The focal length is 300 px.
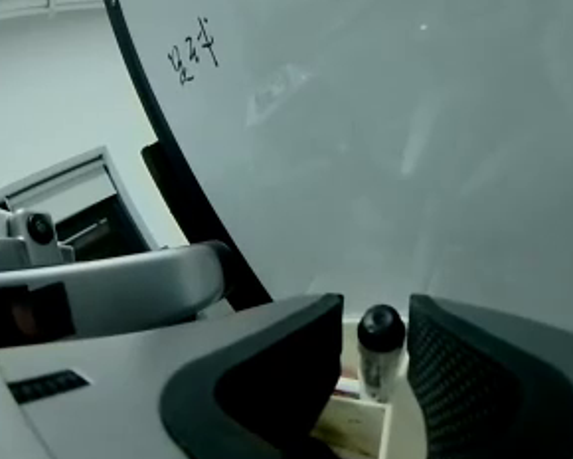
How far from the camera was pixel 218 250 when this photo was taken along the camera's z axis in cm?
12.4

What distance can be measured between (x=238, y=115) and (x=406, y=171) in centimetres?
9.7

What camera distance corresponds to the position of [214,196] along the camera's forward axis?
21.4 cm

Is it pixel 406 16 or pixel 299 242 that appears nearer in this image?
pixel 406 16

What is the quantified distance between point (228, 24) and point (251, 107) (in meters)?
0.045

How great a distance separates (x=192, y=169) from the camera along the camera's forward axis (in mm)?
215

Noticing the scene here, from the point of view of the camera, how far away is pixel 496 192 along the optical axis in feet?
0.312

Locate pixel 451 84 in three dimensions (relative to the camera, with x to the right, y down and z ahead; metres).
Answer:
(0.057, -0.050, 0.085)

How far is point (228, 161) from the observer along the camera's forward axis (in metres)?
0.185

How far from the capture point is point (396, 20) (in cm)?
8.5

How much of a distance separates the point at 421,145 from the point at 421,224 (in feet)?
0.124

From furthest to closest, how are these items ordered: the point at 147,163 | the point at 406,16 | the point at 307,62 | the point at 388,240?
the point at 147,163 > the point at 388,240 > the point at 307,62 > the point at 406,16

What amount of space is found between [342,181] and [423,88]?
59mm

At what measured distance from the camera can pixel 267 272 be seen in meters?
0.221

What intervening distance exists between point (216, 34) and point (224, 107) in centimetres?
4.0

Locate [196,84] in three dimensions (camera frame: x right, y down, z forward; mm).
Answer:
(-58, -83, 170)

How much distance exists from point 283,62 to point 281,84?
0.42 inches

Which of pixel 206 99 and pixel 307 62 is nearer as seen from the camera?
pixel 307 62

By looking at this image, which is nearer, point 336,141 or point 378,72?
point 378,72

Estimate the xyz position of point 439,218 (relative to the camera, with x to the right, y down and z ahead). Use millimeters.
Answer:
(65, -3, 117)

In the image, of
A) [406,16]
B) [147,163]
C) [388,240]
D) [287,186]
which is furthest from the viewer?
[147,163]

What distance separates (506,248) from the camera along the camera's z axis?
0.343 feet

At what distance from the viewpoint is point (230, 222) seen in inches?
8.60
